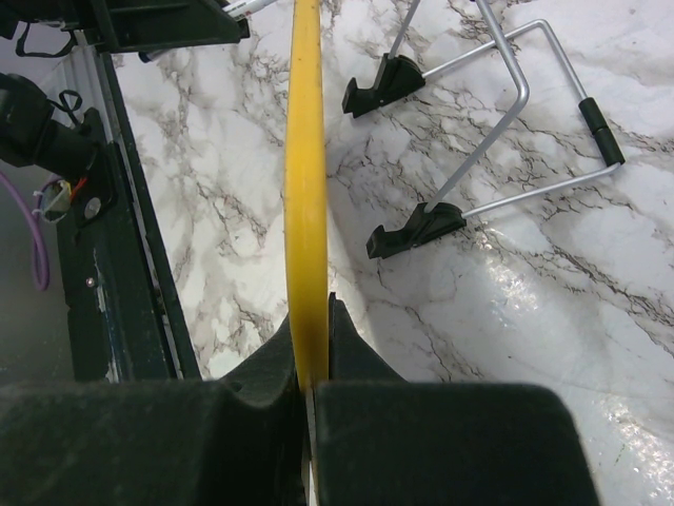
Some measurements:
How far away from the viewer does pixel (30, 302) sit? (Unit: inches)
Roughly 20.9in.
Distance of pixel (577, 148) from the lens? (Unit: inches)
Close to 11.3in.
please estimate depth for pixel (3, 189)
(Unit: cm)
It's about 65.1cm away.
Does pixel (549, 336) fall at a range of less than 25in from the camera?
Yep
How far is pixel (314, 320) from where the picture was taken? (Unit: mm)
That's 70mm.
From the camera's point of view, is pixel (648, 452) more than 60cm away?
Nope
